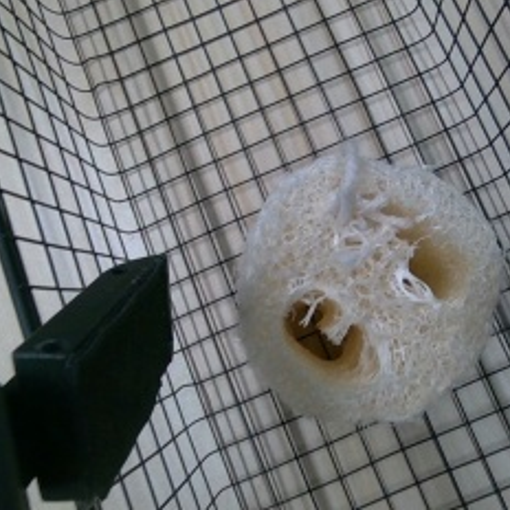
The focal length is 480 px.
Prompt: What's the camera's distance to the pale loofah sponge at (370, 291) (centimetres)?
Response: 10.6

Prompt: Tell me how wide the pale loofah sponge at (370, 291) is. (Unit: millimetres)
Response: 59

